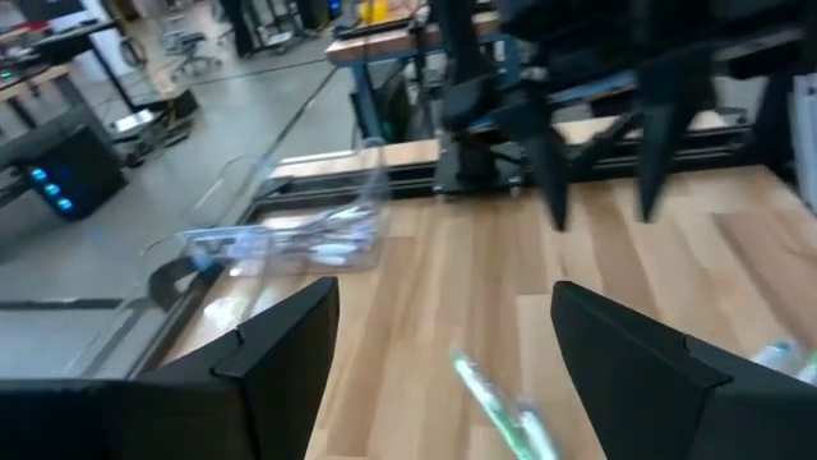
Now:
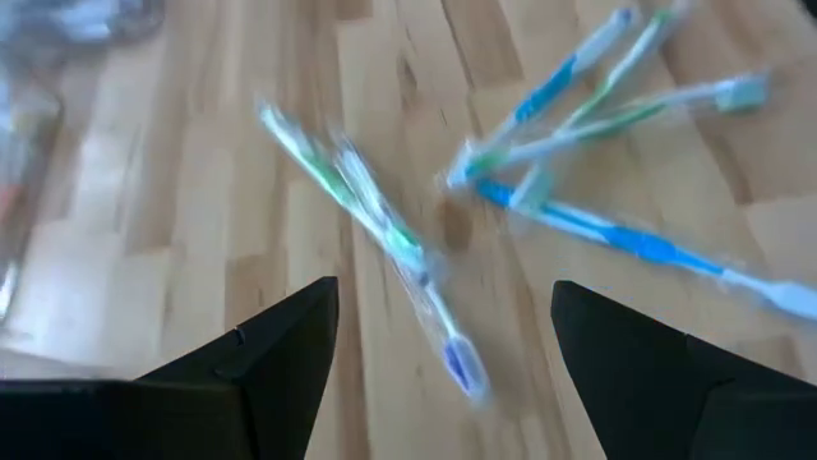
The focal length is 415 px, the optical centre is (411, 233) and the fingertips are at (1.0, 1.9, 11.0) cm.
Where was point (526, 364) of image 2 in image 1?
out of view
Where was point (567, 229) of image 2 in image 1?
out of view
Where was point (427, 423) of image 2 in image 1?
out of view
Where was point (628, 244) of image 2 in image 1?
out of view
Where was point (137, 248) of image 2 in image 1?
[337, 452]
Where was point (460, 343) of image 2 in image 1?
out of view
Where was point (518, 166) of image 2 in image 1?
out of view
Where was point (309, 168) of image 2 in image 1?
[494, 421]
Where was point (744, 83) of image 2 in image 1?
out of view
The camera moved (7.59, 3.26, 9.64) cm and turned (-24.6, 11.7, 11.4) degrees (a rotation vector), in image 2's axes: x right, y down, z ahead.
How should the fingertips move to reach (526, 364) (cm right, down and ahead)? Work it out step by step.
In image 1: out of view, so can't triangulate
Depth ≈ 21.0 cm
Right of the camera = (x - centre x) × depth / focal length = (526 - 411) × 21.0 / 415 = 5.8 cm
Down from the camera = (y - centre y) × depth / focal length = (364 - 233) × 21.0 / 415 = 6.6 cm
Offset = (right, down, depth) - fingertips = (5.8, 6.6, 21.0) - (1.0, 1.9, 11.0) = (4.8, 4.7, 10.0) cm
Between the fingers? no
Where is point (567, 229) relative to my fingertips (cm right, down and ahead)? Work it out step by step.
In image 1: out of view, so can't triangulate
Depth ≈ 22.9 cm
Right of the camera = (x - centre x) × depth / focal length = (567 - 411) × 22.9 / 415 = 8.6 cm
Down from the camera = (y - centre y) × depth / focal length = (229 - 233) × 22.9 / 415 = -0.2 cm
Offset = (right, down, depth) - fingertips = (8.6, -0.2, 22.9) - (1.0, 1.9, 11.0) = (7.6, -2.1, 11.9) cm
Between the fingers? no
